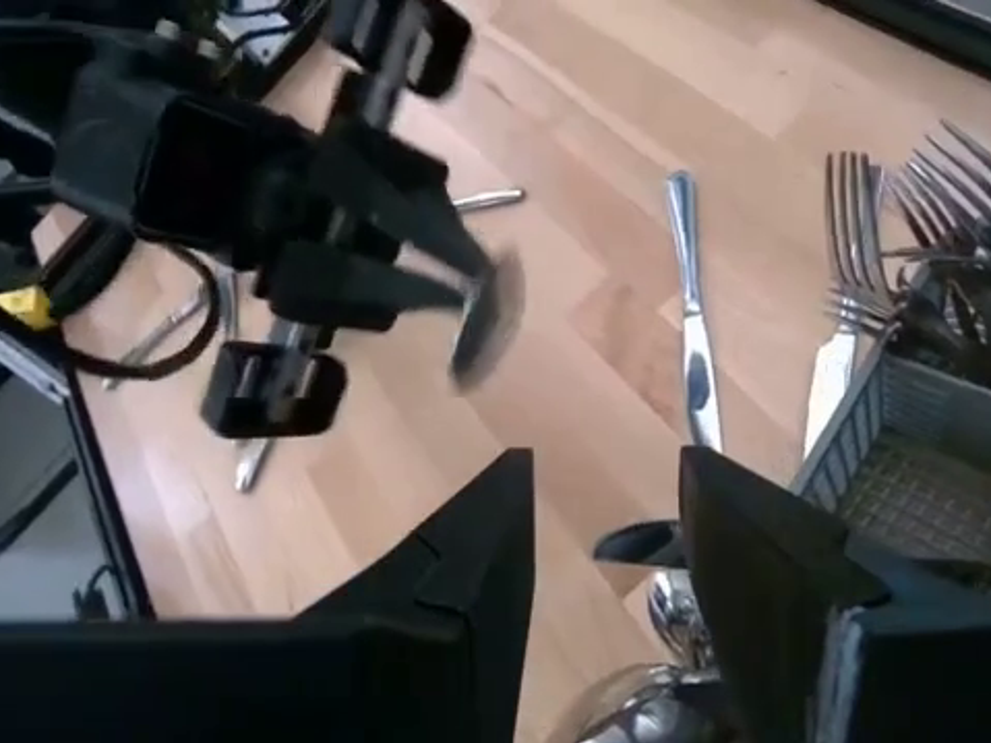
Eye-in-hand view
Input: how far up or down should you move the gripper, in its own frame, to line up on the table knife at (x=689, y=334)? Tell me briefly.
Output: The gripper should go 7.8 centimetres down.
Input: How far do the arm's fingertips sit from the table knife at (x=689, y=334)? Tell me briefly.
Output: About 34.2 centimetres.
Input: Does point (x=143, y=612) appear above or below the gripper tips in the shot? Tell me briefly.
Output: In the shot, point (x=143, y=612) is below the gripper tips.
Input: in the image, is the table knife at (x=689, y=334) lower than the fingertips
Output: No.
